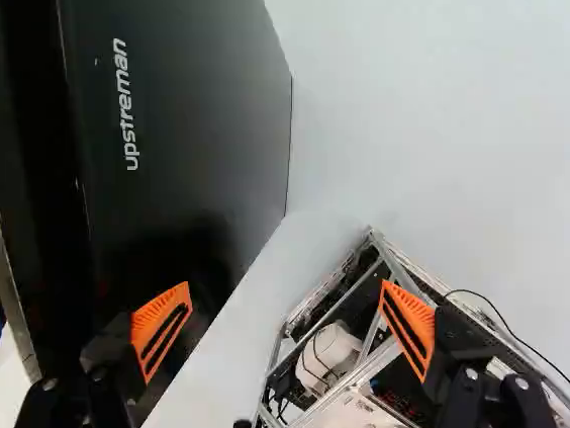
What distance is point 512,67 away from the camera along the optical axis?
725 mm

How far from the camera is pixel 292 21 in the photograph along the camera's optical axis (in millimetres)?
788

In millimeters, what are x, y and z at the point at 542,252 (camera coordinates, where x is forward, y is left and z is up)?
(797, -871, -130)

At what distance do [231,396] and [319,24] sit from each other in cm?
151.4

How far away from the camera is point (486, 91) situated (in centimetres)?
74.6

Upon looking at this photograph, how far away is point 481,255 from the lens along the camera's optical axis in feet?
2.706

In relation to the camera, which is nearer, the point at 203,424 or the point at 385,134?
the point at 385,134

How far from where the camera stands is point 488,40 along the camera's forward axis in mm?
723

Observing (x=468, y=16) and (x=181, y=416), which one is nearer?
(x=468, y=16)

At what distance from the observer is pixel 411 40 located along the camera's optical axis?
75.2cm

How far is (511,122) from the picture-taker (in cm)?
75.1

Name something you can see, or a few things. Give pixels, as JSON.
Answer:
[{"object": "dark panel", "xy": [177, 134]}]

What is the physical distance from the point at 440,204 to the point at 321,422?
740 mm

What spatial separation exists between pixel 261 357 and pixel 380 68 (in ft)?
3.839

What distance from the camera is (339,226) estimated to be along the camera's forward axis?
87.5 centimetres

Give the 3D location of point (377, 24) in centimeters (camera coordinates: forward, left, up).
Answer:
(75.6, -27.3, 55.5)

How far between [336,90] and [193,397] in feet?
4.802

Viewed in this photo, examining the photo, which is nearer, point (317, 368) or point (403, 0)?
point (317, 368)
